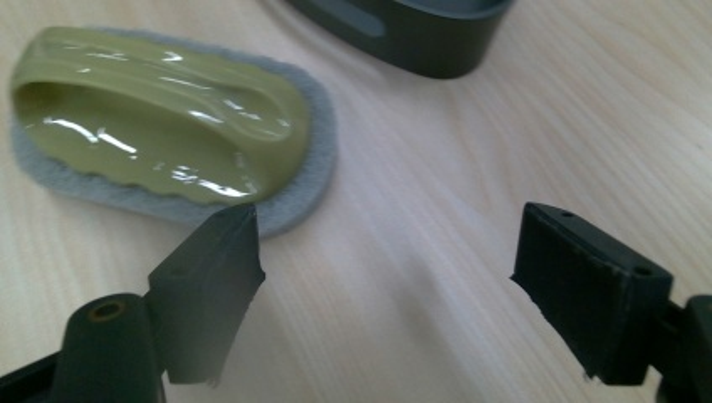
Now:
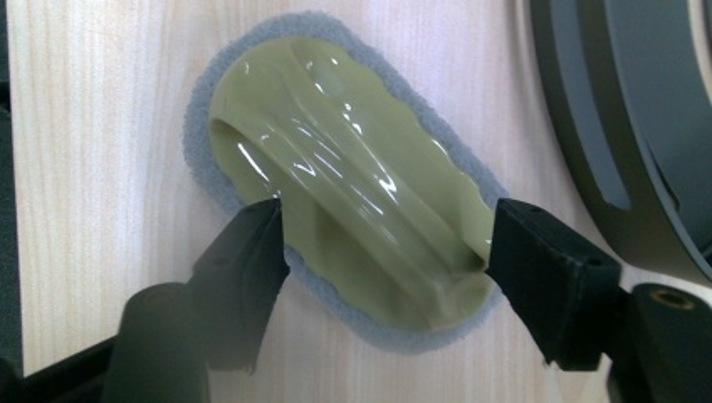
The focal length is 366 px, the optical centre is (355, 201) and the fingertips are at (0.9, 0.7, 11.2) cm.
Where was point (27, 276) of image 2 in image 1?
out of view
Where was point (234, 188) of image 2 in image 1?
[67, 165]
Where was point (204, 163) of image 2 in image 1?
[35, 162]
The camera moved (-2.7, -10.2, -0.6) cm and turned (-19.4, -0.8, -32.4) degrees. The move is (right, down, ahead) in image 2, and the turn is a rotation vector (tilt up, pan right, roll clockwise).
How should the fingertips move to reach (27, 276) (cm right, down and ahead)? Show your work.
In image 1: out of view, so can't triangulate
Estimated depth ≈ 15.1 cm
Right of the camera ≈ -13.7 cm
Down from the camera ≈ 3.1 cm
From the fingertips = (right, down, depth) − fingertips = (-13.7, 3.1, 15.1) − (0.9, 0.7, 11.2) = (-14.6, 2.4, 3.9) cm
Would closing now pinch that exact spot? no
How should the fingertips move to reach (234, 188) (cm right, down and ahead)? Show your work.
In image 1: (67, 165)
Lens distortion: small
Corrected for the turn = (67, 165) rotated by (19.4, 0.8, 32.4) degrees = (136, -145)
Parallax in y = -145 − 188 = -333 px
Pixels from centre = -145 − 201 = -346 px
Depth = (focal length × move down − pixels from centre × move ahead) / parallax = (366 × (-10.2) − (-346) × (-0.6)) / (-333) = (-3733.2 − 207.6) / (-333) = -3940.8 / (-333) = 11.8 cm
Right of the camera = (x − centre x) × depth / focal length = (234 − 355) × 11.8 / 366 = -3.9 cm
Down from the camera = (y − centre y) × depth / focal length = (188 − 201) × 11.8 / 366 = -0.4 cm
From the fingertips = (right, down, depth) − fingertips = (-3.9, -0.4, 11.8) − (0.9, 0.7, 11.2) = (-4.8, -1.1, 0.6) cm
Would closing now pinch that exact spot? maybe
